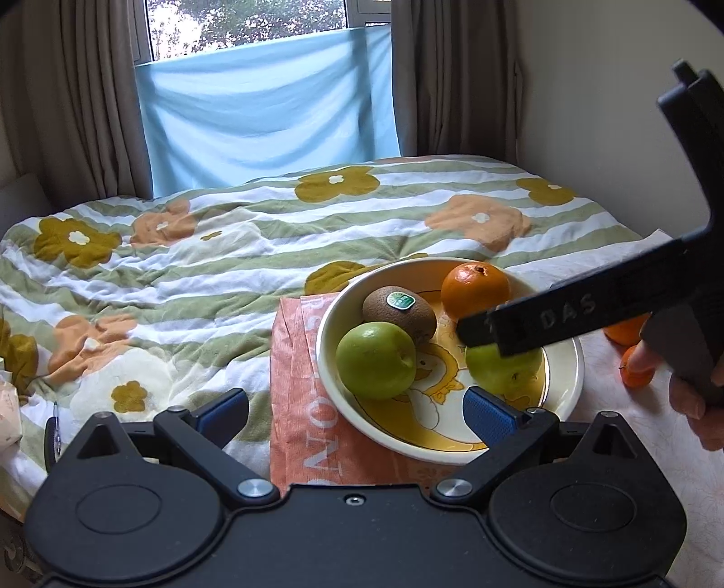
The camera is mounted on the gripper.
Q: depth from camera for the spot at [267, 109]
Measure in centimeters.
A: 121.4 cm.
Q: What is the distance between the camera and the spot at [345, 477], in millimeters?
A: 194 mm.
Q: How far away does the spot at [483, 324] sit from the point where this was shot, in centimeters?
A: 17.5 cm.
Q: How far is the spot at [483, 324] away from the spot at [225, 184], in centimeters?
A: 147.6 cm.
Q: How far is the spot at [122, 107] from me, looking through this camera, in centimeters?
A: 91.3 cm.
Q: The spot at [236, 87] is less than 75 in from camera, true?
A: Yes.
